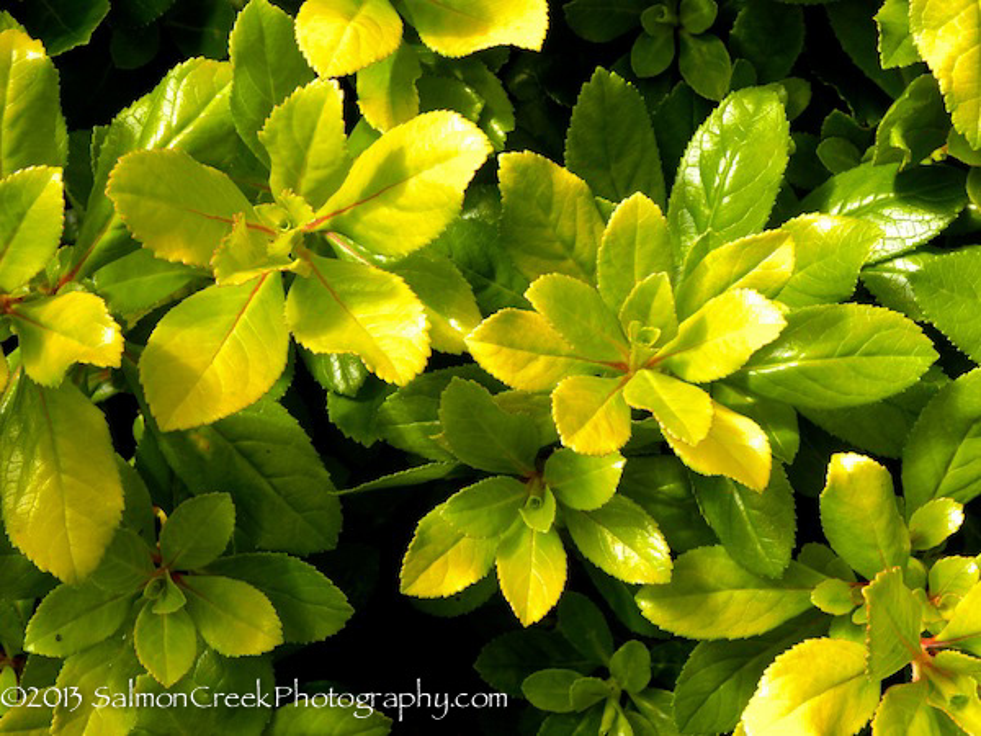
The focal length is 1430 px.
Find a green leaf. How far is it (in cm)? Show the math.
Position in the image: (839, 357)
Endpoints: (741, 373), (931, 345)
Size in the image = √((931 - 741)² + (373 - 345)²) = 192 px
True size ≈ 4.7 cm
Distance = focal length × true size / size in the image = 1430 × 4.7 / 192 = 35.0 cm
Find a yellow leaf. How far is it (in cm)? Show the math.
Position in the image: (730, 450)
Endpoints: (666, 434), (772, 460)
Size in the image = √((772 - 666)² + (460 - 434)²) = 109 px
True size ≈ 2.5 cm
Distance = focal length × true size / size in the image = 1430 × 2.5 / 109 = 32.8 cm
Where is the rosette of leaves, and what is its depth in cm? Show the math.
Position in the image: (687, 291)
Endpoints: (504, 200), (893, 393)
Size in the image = √((893 - 504)² + (393 - 200)²) = 434 px
True size ≈ 10.7 cm
Distance = focal length × true size / size in the image = 1430 × 10.7 / 434 = 35.3 cm
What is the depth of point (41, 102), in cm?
35.6
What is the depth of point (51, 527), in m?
0.337
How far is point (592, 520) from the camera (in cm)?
36.6
